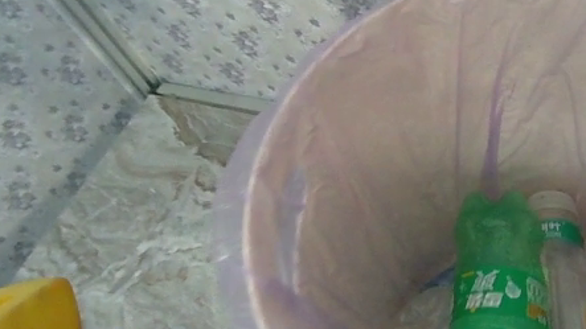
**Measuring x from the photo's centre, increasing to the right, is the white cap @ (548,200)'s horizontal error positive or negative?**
positive

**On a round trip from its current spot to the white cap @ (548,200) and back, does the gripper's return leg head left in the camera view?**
yes

